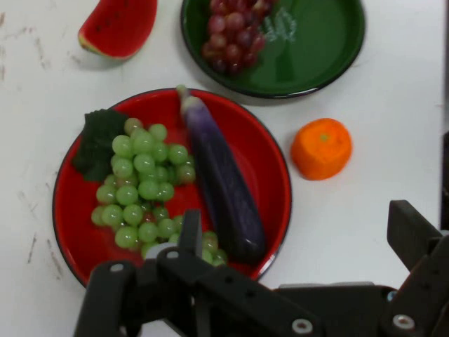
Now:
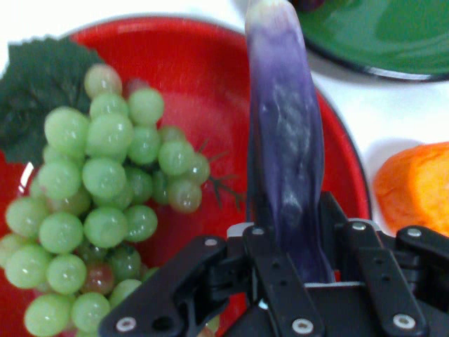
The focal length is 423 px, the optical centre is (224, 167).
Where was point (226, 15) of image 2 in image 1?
[192, 84]
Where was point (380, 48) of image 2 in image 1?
[276, 85]
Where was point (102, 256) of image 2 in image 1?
[149, 207]
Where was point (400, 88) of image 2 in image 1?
[292, 103]
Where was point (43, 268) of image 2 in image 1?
[121, 213]
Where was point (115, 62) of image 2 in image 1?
[136, 118]
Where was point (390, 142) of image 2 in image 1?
[293, 131]
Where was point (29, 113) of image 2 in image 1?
[95, 151]
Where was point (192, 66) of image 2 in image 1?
[178, 112]
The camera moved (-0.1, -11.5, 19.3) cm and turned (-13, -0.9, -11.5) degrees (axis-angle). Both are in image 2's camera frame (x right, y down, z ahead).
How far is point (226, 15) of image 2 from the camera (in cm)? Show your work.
Same point in image 1: (192, 84)
Lens distortion: small
With the camera's turn undone = (192, 84) rotated by (13, 0.9, 11.5) degrees = (225, -26)
Disparity in y = -26 − 15 = -41 px
Pixels from centre = -26 − 167 = -193 px
Depth = (focal length × move down − pixels from centre × move ahead) / disparity = (423 × (-11.5) − (-193) × 19.3) / (-41) = (-4864.5 − (-3724.9)) / (-41) = -1139.6 / (-41) = 27.8 cm
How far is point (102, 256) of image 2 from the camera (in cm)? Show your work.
Same point in image 1: (149, 207)
Lens distortion: small
With the camera's turn undone = (149, 207) rotated by (13, 0.9, 11.5) degrees = (158, 96)
Disparity in y = 96 − 256 = -160 px
Pixels from centre = 96 − 167 = -71 px
Depth = (focal length × move down − pixels from centre × move ahead) / disparity = (423 × (-11.5) − (-71) × 19.3) / (-160) = (-4864.5 − (-1370.3)) / (-160) = -3494.2 / (-160) = 21.8 cm
